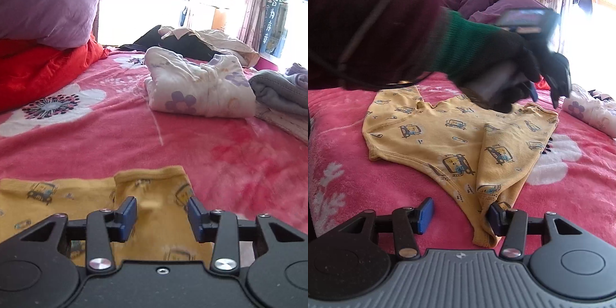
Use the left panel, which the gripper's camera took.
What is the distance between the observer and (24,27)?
0.989 feet

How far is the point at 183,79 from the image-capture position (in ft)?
1.155

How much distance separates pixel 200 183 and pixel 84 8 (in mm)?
476

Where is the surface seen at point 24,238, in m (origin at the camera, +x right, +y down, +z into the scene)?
(-0.053, 0.034, 0.070)

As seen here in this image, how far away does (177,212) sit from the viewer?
0.205 metres

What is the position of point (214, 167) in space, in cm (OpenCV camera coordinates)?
(7.9, 1.7, 26.9)

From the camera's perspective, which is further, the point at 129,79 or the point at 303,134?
the point at 129,79

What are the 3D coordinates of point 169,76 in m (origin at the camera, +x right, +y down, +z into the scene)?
(0.027, -0.137, 0.356)

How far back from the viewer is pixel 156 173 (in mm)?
226

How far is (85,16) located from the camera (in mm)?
422

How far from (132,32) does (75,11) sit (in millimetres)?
2733

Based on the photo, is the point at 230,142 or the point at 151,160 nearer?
the point at 151,160

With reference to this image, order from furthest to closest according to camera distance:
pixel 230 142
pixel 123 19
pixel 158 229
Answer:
pixel 123 19, pixel 230 142, pixel 158 229

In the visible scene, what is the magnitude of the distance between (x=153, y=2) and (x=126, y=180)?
125.49 inches

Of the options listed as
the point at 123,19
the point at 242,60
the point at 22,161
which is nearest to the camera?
the point at 22,161

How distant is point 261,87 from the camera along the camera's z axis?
0.373 m

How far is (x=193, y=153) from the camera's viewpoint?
28.6cm

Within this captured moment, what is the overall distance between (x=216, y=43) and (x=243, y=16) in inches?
48.92

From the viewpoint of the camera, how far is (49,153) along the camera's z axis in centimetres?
25.5

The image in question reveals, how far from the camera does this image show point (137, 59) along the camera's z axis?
2.219 feet

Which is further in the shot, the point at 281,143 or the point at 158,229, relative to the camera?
the point at 281,143

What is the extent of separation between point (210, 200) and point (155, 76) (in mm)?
238

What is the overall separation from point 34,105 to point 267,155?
435mm
